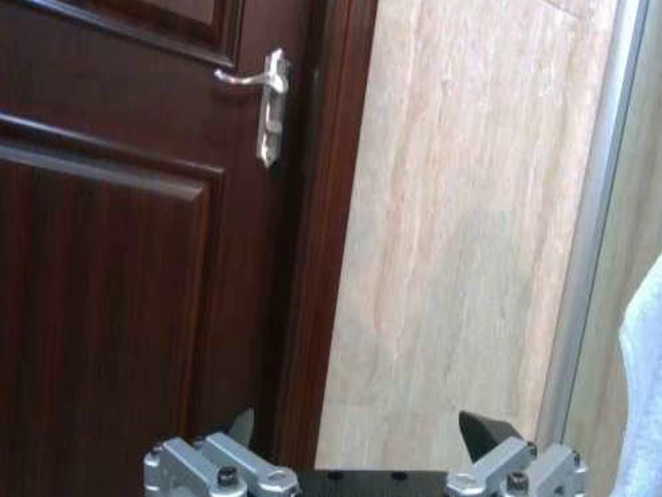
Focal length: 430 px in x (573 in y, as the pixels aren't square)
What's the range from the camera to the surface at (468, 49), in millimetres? 737 millimetres
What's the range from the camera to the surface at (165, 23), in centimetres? 67.6 centimetres
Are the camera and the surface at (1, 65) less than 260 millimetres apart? nope
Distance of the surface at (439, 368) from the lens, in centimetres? 76.5 centimetres
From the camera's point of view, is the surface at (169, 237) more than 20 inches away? yep
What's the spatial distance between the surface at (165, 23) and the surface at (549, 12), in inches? 25.9 inches
